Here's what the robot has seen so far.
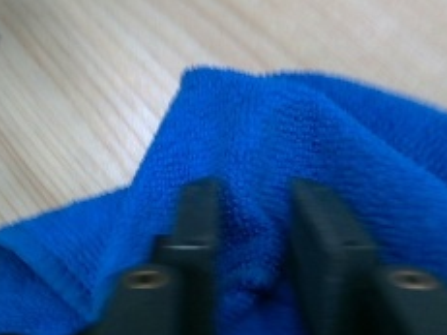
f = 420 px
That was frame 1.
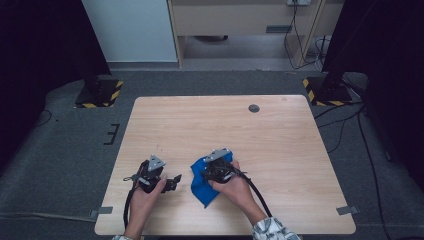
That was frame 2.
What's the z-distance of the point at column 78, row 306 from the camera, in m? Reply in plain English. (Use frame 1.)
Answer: Somewhere near 0.090 m.
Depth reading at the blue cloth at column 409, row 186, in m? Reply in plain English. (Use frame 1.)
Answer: I'd estimate 0.087 m.
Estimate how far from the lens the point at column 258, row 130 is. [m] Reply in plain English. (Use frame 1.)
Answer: The camera is 0.099 m from the point at column 258, row 130.
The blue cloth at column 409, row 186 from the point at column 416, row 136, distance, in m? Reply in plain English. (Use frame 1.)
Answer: I'd say 0.020 m.
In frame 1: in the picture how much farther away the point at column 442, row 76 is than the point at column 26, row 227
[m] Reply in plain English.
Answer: Around 0.058 m deeper.
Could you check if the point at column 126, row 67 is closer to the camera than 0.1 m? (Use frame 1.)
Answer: no
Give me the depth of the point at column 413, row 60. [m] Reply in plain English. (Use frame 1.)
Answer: Roughly 0.159 m.
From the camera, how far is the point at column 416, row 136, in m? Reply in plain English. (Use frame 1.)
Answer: Looks like 0.102 m.
